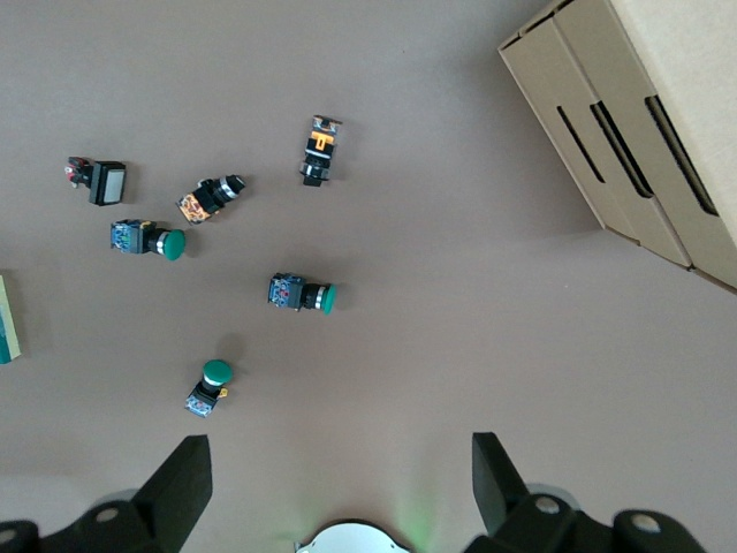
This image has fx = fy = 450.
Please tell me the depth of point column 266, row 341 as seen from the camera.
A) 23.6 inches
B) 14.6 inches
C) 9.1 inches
A) 23.6 inches
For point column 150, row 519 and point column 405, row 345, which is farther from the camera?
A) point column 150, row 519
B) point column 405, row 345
B) point column 405, row 345
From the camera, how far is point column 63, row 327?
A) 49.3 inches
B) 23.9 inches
B) 23.9 inches
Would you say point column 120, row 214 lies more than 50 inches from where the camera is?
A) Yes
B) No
B) No
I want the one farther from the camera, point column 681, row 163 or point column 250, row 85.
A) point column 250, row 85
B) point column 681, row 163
A) point column 250, row 85
